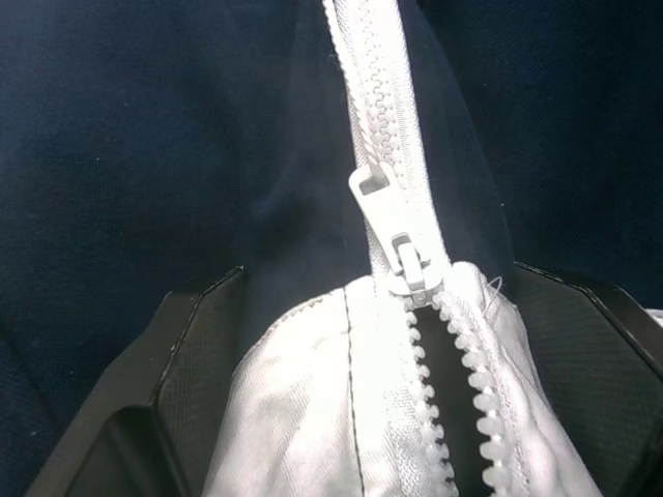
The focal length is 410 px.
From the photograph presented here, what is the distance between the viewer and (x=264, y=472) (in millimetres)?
70

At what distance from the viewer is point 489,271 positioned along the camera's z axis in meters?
0.095

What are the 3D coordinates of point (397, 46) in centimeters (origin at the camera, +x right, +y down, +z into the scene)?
(1.5, -4.6, 9.2)

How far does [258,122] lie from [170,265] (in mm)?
40

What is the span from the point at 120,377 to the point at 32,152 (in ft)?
0.167

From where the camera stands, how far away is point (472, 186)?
0.324 feet

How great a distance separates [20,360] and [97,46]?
0.067 meters

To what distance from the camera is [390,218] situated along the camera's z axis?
85mm

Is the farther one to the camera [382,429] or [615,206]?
[615,206]

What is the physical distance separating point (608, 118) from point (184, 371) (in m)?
0.104

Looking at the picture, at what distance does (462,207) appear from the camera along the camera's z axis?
0.097 metres

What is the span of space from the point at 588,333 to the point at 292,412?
0.055 m

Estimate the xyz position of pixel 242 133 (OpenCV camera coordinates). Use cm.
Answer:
(-2.2, -2.9, 9.9)

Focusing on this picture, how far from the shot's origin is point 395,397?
71 millimetres

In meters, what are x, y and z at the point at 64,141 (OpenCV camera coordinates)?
(-0.054, -0.022, 0.081)

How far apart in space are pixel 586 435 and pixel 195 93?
10.5cm

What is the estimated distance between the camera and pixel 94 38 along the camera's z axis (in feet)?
0.283

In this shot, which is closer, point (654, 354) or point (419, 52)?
point (654, 354)

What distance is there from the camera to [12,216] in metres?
0.078

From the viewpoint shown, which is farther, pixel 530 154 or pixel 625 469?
pixel 530 154

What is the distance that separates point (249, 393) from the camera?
81mm
